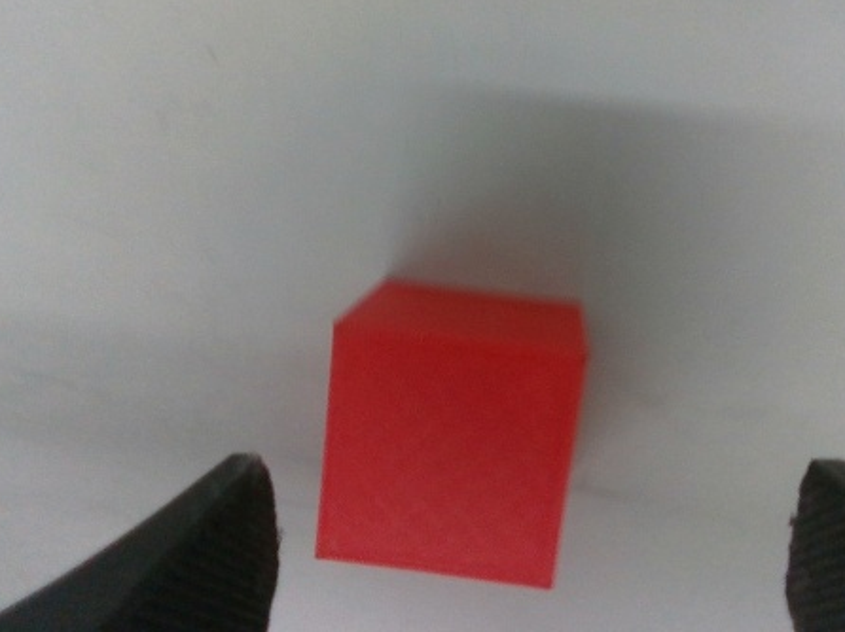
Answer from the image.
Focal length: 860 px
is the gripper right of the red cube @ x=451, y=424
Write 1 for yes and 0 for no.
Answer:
1
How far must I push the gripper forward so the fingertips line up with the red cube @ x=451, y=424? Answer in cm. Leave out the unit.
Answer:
4.2
